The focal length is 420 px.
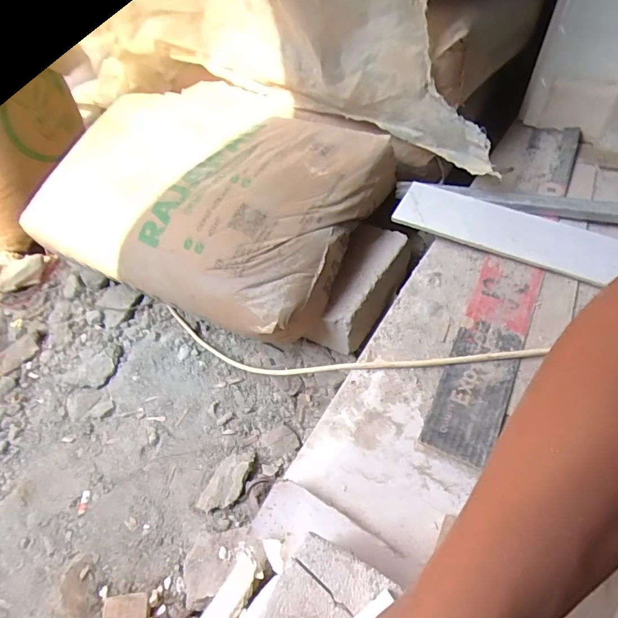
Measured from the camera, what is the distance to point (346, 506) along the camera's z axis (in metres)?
0.38

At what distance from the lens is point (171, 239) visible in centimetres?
54.8

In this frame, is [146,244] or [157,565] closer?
[157,565]

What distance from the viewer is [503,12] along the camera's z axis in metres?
0.58

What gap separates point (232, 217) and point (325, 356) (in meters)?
0.24

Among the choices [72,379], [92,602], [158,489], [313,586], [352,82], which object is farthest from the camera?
[72,379]

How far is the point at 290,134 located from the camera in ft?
2.06

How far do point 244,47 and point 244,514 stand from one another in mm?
681

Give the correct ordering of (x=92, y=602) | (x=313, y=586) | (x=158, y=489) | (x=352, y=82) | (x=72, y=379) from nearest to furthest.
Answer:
(x=313, y=586) < (x=92, y=602) < (x=158, y=489) < (x=352, y=82) < (x=72, y=379)

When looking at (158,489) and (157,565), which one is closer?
(157,565)

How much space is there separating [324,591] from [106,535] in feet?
1.13

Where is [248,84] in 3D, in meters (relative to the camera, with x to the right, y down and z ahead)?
(-0.108, -0.399, 0.744)

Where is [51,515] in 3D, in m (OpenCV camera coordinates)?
(-0.326, 0.261, 0.529)

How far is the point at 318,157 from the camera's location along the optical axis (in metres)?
0.59

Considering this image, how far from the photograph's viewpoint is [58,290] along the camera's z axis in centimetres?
86.2

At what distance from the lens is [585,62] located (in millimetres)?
689

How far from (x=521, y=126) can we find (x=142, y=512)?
2.747ft

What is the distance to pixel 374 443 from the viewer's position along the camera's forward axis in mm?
411

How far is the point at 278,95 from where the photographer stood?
72.0cm

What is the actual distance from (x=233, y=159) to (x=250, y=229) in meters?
0.14

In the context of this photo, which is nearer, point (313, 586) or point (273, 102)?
point (313, 586)

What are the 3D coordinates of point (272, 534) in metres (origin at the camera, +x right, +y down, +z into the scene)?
(-0.032, 0.196, 0.363)

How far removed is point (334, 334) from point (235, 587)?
310 millimetres
